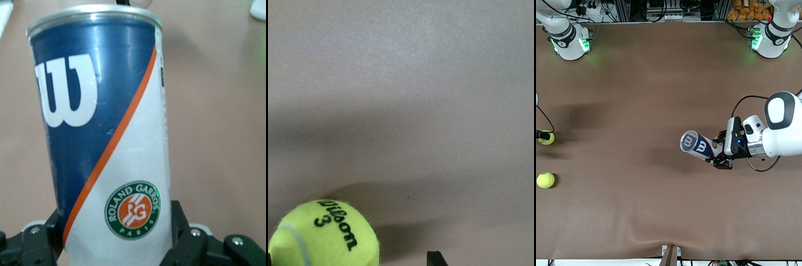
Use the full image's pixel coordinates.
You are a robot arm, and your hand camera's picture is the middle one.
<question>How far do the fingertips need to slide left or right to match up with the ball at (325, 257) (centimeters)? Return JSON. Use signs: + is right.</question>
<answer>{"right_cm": -1.1}</answer>
